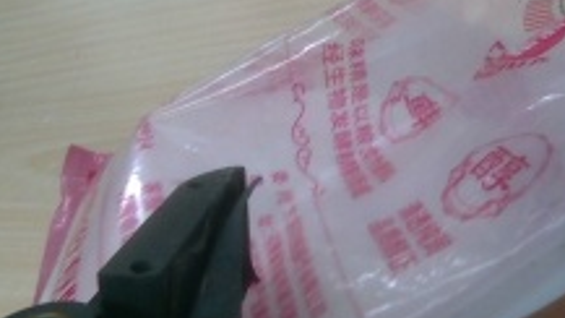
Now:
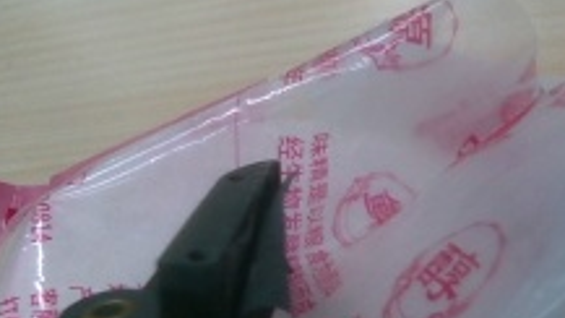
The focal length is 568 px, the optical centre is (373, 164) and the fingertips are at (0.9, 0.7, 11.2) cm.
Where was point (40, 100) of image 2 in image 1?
[107, 83]
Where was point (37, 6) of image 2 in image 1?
[99, 4]
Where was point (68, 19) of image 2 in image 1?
[129, 15]
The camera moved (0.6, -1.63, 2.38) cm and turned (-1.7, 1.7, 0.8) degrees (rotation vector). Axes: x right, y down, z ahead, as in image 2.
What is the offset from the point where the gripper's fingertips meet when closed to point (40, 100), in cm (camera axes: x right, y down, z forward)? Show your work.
Match in image 1: (107, 83)
Lens distortion: small
Without the rotation = (107, 83) rotated by (1.7, -1.7, -0.8) degrees = (84, 68)
Disparity in x = 84 − 40 = 44 px
Pixels from centre = 84 − 373 = -289 px
Depth = (focal length × move right − pixels from centre × move ahead) ÷ disparity = (568 × 0.6 − (-289) × 2.38) ÷ 44 = (340.8 − (-687.82)) ÷ 44 = 1028.62 ÷ 44 = 23.4 cm
Right of the camera = (x − centre x) × depth ÷ focal length = (40 − 373) × 23.4 ÷ 568 = -13.7 cm
Down from the camera = (y − centre y) × depth ÷ focal length = (100 − 164) × 23.4 ÷ 568 = -2.6 cm
Offset = (right, down, depth) − fingertips = (-13.7, -2.6, 23.4) − (0.9, 0.7, 11.2) = (-14.6, -3.3, 12.2) cm
If I closed now, would that point be between the fingertips? no
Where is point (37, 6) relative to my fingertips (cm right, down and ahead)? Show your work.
Match in image 1: (99, 4)
Lens distortion: small
Without the rotation = (99, 4) rotated by (1.7, -1.7, -0.8) degrees = (73, -13)
Disparity in x = 73 − 37 = 36 px
Pixels from centre = 73 − 373 = -300 px
Depth = (focal length × move right − pixels from centre × move ahead) ÷ disparity = (568 × 0.6 − (-300) × 2.38) ÷ 36 = (340.8 − (-714)) ÷ 36 = 1054.8 ÷ 36 = 29.3 cm
Right of the camera ≈ -17.5 cm
Down from the camera ≈ -8.2 cm
Offset = (right, down, depth) − fingertips = (-17.5, -8.2, 29.3) − (0.9, 0.7, 11.2) = (-18.4, -8.9, 18.1) cm
If I closed now, would that point be between the fingertips? no
